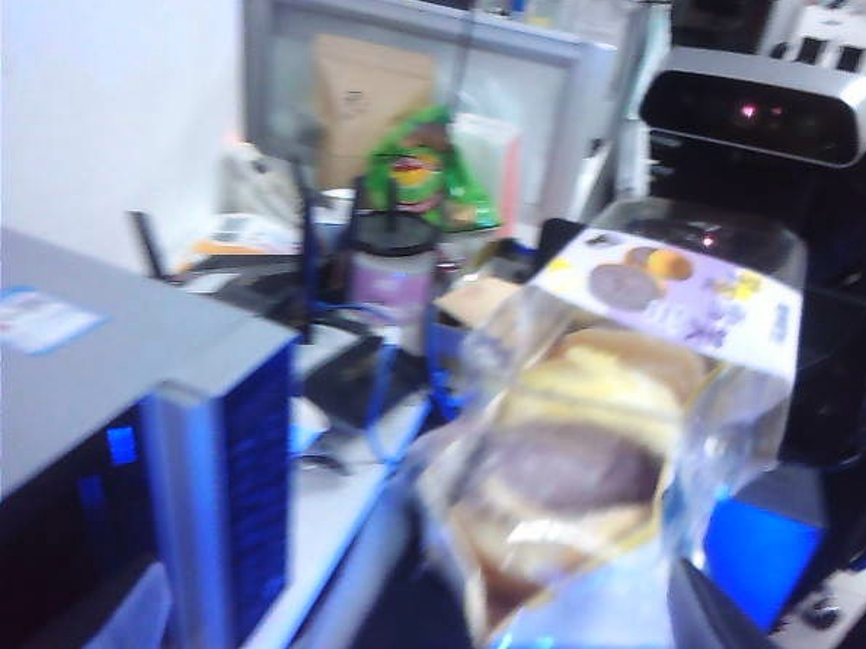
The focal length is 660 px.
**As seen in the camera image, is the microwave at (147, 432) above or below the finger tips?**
Above

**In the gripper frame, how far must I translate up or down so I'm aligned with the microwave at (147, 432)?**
Down by 15.3 cm

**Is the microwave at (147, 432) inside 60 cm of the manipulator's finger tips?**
Yes

